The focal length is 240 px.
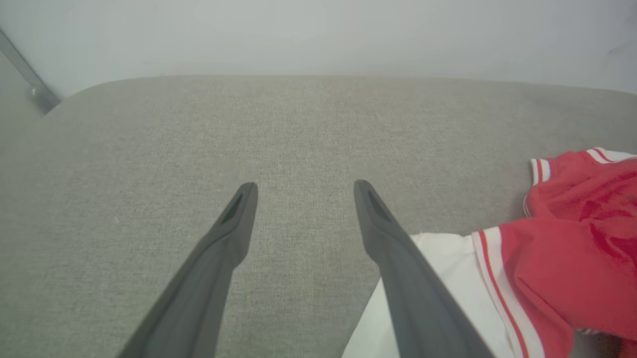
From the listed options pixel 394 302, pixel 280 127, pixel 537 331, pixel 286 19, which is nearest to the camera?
pixel 394 302

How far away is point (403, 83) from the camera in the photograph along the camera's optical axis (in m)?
0.376

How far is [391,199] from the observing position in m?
0.221

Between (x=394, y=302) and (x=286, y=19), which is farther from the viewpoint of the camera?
(x=286, y=19)

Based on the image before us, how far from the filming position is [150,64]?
533 millimetres

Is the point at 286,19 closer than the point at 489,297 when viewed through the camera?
No

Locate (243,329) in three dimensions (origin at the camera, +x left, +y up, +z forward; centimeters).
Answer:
(4.8, -10.5, 15.7)

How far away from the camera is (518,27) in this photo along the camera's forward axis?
499 mm

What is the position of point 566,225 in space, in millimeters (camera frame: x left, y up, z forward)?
(-169, -37, 155)

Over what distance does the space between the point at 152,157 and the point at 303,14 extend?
39.7 cm

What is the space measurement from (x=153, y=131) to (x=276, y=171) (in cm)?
15.8

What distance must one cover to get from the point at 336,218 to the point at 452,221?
10.1 centimetres

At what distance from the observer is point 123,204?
0.690 feet

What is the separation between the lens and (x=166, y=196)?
0.216m

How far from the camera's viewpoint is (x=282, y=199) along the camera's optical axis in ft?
0.713

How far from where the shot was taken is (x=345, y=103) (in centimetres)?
32.3

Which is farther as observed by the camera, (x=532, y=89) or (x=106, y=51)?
(x=106, y=51)

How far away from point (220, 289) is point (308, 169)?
17.6 centimetres

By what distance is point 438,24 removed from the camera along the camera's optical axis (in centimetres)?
49.1

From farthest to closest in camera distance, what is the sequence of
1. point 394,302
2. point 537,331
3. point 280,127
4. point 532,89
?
point 532,89
point 280,127
point 537,331
point 394,302

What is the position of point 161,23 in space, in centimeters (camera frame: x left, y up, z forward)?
(30.7, 29.5, 47.2)

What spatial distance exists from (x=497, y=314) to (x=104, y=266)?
27.5 centimetres

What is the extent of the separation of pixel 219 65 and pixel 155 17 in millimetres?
143
